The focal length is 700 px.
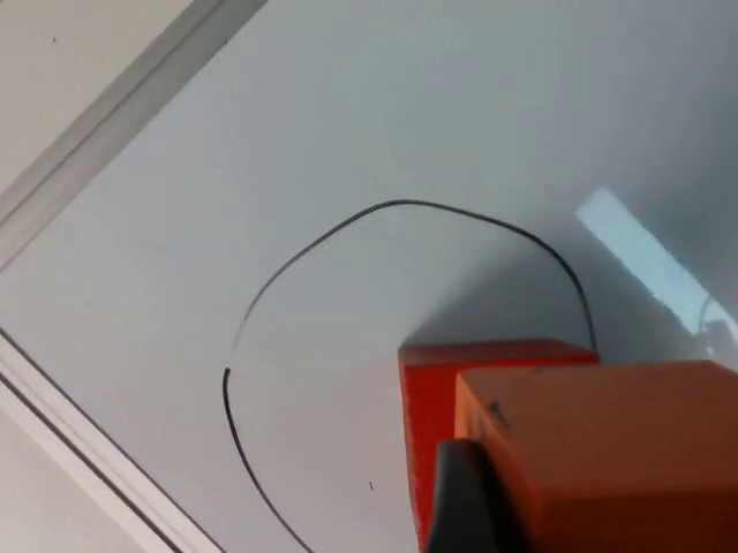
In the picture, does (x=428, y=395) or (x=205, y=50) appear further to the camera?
(x=205, y=50)

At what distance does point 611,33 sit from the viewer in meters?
0.242

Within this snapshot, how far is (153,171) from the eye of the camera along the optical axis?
0.242 m

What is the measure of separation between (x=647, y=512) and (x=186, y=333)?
0.176 metres

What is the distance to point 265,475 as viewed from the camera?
0.235 meters

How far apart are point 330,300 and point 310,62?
8.1 cm

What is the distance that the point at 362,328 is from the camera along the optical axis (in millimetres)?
236

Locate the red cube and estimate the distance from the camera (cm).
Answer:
(432, 393), 18.8 cm

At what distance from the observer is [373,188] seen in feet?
0.785

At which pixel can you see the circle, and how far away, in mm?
(392, 204), 239 mm

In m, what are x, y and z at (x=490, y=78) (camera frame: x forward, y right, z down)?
(0.241, 0.040, -0.071)

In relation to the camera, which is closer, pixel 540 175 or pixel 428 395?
pixel 428 395

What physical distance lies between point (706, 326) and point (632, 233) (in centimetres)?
3.9

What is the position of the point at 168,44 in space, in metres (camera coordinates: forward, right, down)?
(0.245, -0.070, -0.084)

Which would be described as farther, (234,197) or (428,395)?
(234,197)

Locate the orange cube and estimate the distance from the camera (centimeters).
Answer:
[611, 451], 10.2 centimeters

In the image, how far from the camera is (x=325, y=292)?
0.237 m

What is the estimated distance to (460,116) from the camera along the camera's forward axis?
9.46 inches

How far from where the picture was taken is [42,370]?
0.783ft

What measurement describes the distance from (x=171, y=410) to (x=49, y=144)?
3.95 inches
